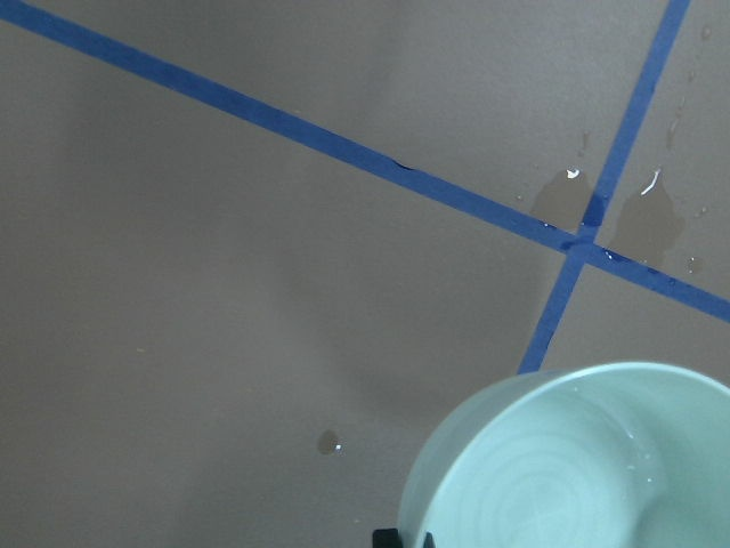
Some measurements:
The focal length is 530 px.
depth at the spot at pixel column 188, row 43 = 227 millimetres.
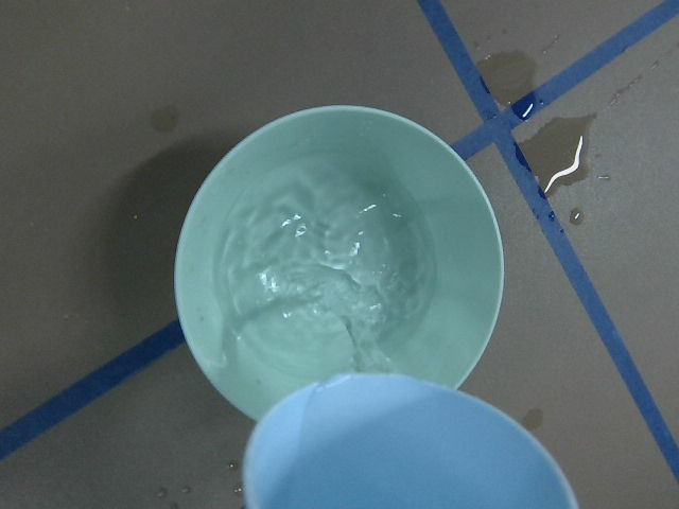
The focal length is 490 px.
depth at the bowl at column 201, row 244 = 176 millimetres.
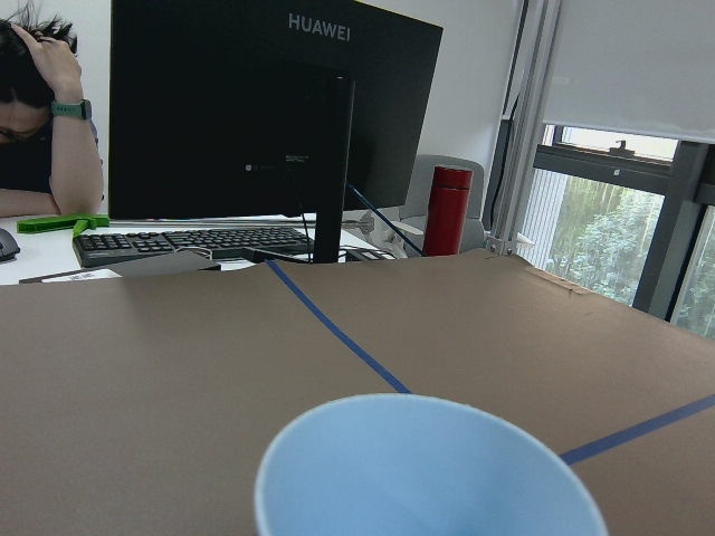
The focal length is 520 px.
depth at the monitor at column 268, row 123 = 705 millimetres.
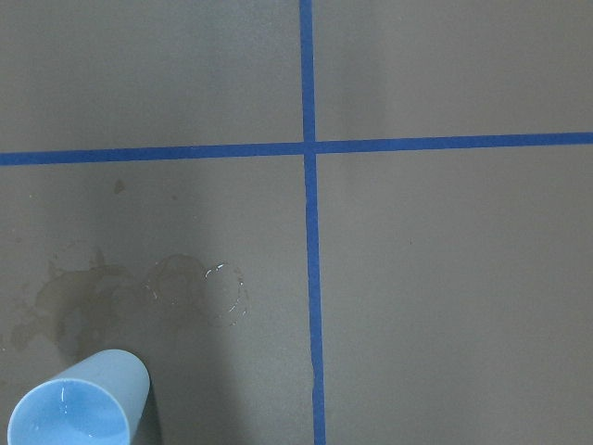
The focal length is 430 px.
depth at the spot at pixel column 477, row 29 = 352 millimetres.
